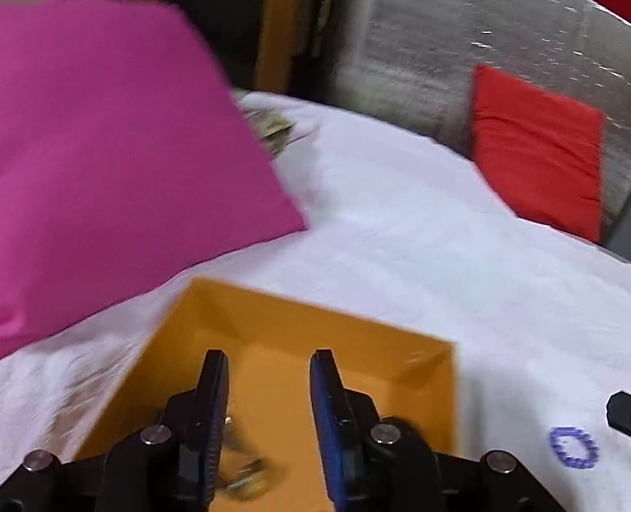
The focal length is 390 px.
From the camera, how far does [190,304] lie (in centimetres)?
27.5

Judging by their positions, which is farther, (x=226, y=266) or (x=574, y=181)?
(x=574, y=181)

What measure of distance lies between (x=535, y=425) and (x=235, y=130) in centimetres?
43.5

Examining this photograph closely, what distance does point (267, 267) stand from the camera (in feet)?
1.330

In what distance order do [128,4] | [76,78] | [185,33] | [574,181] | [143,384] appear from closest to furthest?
[143,384]
[76,78]
[128,4]
[185,33]
[574,181]

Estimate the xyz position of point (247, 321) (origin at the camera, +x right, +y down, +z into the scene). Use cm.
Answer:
(-5.2, 5.0, 29.3)

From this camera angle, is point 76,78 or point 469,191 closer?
point 76,78

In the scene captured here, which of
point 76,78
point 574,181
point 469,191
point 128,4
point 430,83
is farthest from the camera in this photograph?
point 430,83

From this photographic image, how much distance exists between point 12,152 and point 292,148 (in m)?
0.411

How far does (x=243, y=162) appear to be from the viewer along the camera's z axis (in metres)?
0.417

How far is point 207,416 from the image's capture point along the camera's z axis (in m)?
0.081

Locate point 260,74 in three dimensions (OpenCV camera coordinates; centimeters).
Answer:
(-11.4, -40.9, 80.1)

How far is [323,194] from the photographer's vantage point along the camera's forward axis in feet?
1.901

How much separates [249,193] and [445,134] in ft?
2.562

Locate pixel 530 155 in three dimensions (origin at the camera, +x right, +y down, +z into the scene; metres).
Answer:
(0.514, -0.233, 0.798)

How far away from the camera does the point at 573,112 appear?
32.31 inches

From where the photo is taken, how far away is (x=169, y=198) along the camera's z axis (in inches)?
12.76

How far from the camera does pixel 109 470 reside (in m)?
0.058

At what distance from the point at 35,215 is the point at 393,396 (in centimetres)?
30.7

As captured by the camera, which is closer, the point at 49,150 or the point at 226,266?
the point at 49,150

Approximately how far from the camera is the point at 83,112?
0.870 ft

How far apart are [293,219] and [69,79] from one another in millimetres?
306

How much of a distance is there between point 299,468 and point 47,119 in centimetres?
32.4
